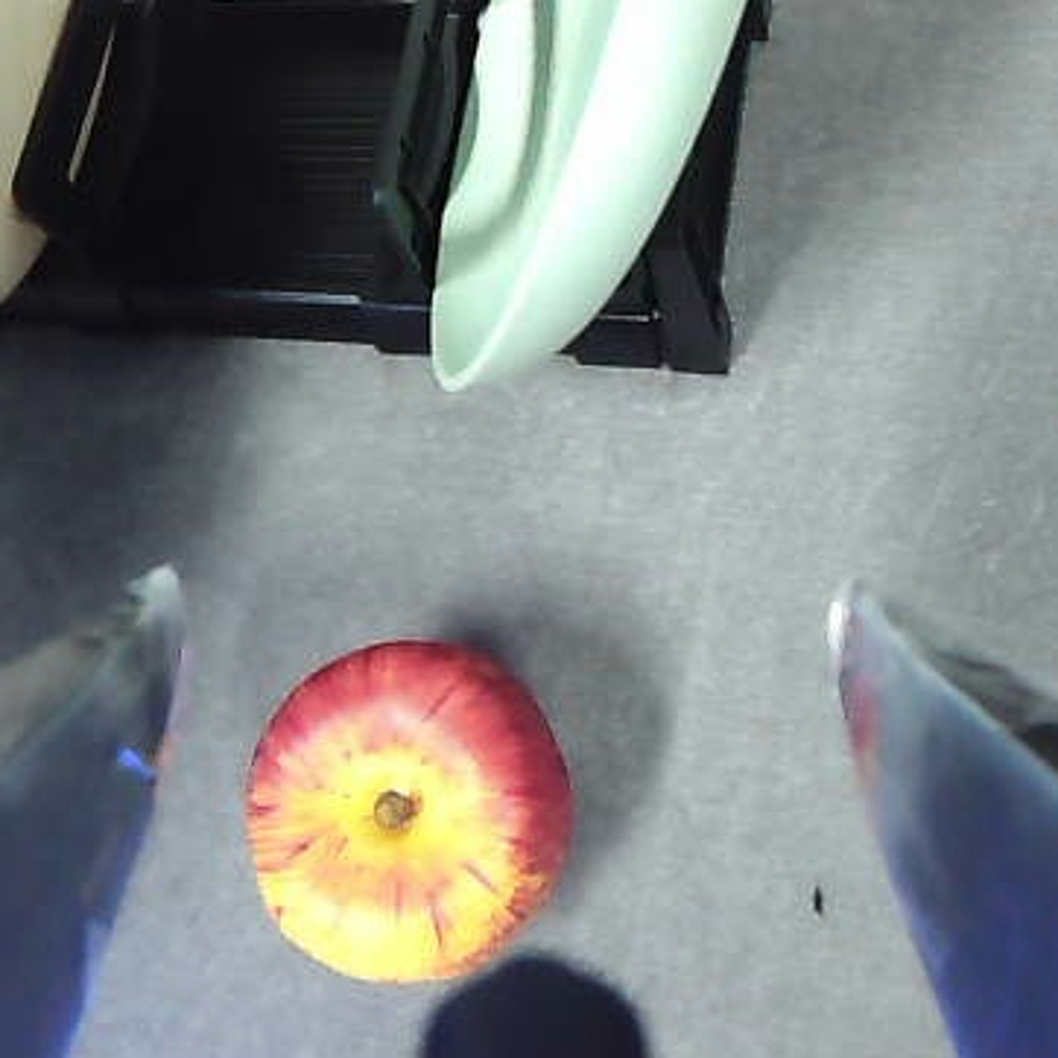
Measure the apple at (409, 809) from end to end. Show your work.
Physical span ≈ 7.0 cm
Edge pixels: (409, 641), (409, 980)
Span in the image = 980 − 641 = 339 px
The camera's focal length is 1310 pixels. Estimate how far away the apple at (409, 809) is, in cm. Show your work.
Distance from the camera = focal length × physical span ÷ span in the image = 1310 × 7.0 ÷ 339 = 27.1 cm
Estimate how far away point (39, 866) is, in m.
0.099
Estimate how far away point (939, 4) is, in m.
0.380
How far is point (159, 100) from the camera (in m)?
0.414
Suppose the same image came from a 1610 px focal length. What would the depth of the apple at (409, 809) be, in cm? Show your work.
Distance from the camera = focal length × physical span ÷ span in the image = 1610 × 7.0 ÷ 339 = 33.2 cm
